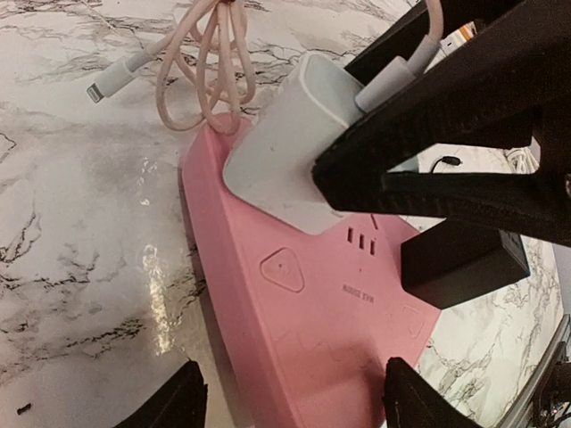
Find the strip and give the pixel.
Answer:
(321,303)

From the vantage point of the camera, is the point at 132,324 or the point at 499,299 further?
the point at 499,299

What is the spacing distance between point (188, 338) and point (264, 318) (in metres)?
0.046

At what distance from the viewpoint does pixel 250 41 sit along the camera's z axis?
17.2 centimetres

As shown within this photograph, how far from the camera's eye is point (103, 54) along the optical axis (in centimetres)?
12.0

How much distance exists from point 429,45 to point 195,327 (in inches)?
4.72

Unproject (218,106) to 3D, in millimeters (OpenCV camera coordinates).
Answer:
(-38, -59, 145)

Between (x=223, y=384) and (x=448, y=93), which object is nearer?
(x=448, y=93)

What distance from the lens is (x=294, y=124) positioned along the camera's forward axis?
0.068m

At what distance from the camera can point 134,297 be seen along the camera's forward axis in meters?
0.102

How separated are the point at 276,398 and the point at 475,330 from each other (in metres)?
0.208

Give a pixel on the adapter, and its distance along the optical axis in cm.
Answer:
(464, 259), 9.8 cm

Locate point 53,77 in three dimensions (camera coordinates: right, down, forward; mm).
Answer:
(-116, -69, 103)

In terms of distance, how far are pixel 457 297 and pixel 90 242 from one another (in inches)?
6.02

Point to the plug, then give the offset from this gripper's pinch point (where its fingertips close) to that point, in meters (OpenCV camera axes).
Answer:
[285, 152], offset (-0.002, -0.070, -0.019)

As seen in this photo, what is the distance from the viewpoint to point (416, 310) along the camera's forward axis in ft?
0.389

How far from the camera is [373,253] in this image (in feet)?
0.393

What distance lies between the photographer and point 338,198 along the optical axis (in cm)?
7.3

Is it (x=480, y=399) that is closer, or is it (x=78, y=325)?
(x=78, y=325)

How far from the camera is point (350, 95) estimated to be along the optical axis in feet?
0.225
